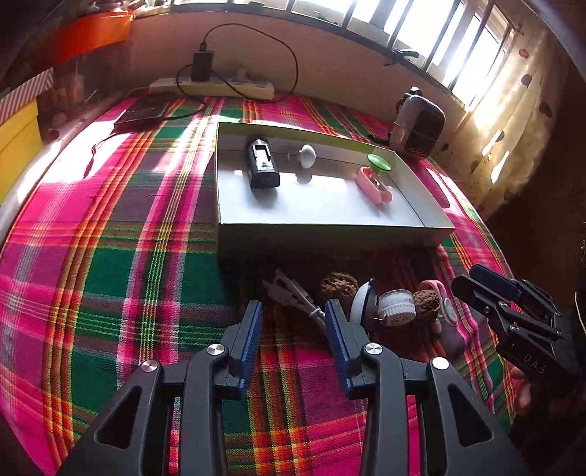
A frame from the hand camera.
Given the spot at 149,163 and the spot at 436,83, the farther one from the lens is the spot at 436,83.
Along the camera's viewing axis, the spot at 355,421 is 10 cm out.
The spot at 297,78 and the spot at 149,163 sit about 45 cm from each other.
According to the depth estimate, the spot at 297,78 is 45 cm from the camera.
